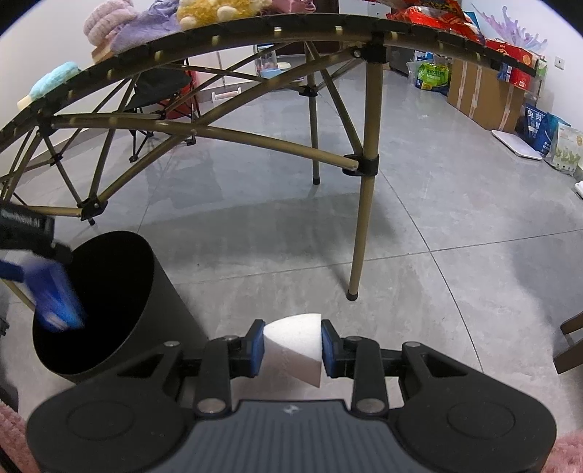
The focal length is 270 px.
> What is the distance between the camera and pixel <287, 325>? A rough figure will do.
13 cm.
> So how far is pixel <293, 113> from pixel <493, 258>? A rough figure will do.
115 cm.
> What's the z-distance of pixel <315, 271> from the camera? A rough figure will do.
60 cm.
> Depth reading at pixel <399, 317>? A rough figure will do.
52 cm.
